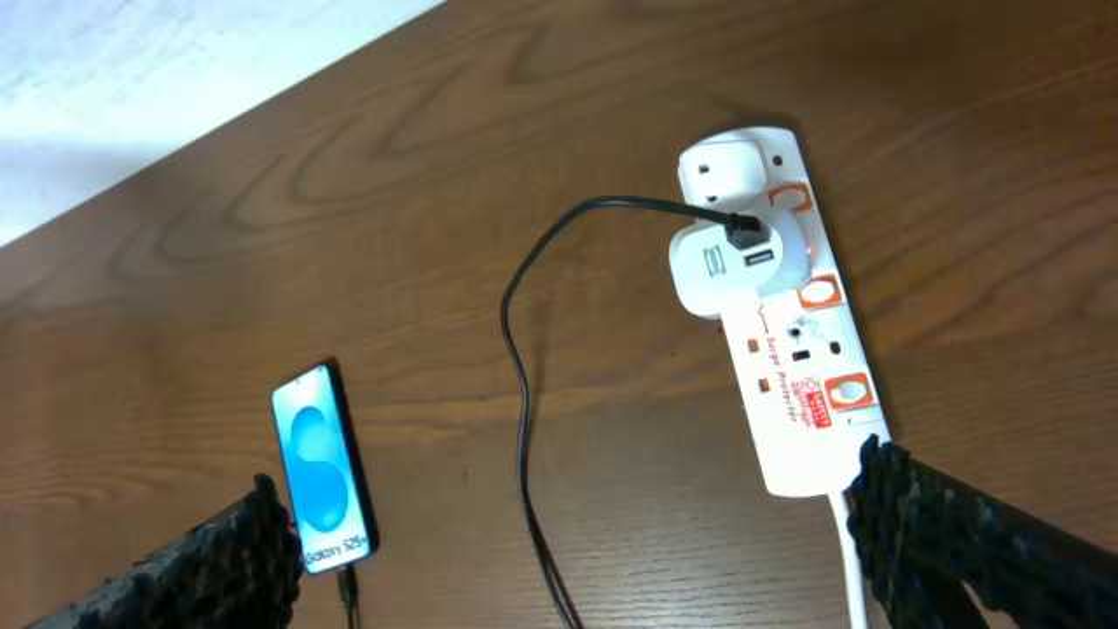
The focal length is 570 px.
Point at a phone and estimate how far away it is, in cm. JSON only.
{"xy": [332, 505], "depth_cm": 44.8}
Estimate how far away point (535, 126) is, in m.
0.42
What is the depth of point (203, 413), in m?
0.54
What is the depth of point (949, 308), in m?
0.30
